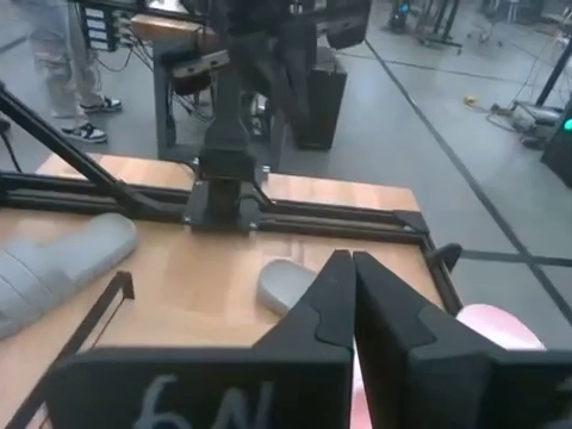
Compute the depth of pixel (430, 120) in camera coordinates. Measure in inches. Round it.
131 inches
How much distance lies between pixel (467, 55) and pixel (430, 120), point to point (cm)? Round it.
249 centimetres
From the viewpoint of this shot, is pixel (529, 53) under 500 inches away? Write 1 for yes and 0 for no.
1
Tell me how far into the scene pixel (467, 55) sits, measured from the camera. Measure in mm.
5061 millimetres
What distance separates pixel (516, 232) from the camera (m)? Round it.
2.19 metres
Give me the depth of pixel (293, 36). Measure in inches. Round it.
12 inches
